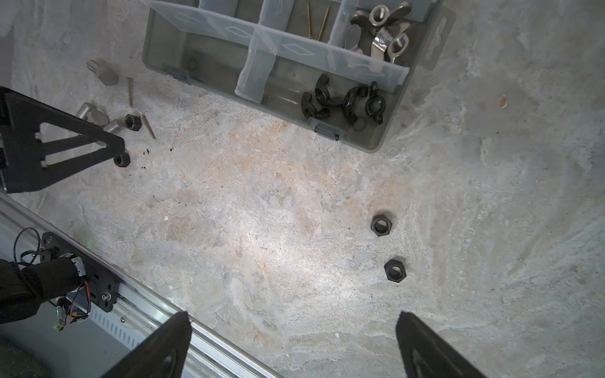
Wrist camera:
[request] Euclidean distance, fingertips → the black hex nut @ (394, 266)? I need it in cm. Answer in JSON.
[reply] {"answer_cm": 19.5}
